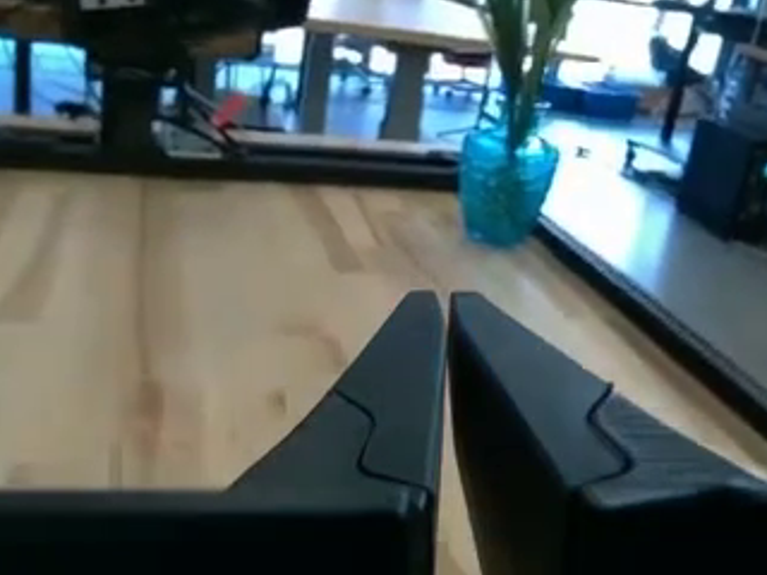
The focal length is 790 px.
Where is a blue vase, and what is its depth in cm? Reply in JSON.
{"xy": [504, 178], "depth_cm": 65.9}
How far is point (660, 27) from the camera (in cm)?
477.4
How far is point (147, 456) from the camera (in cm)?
36.2
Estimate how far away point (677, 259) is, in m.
3.199
